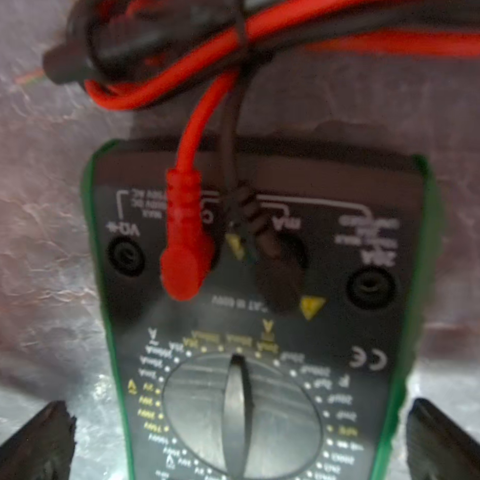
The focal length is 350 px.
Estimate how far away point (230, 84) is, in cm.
7.7
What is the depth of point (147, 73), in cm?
8.5
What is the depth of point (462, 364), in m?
0.101
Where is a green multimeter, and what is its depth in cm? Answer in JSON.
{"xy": [261, 399], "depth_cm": 9.1}
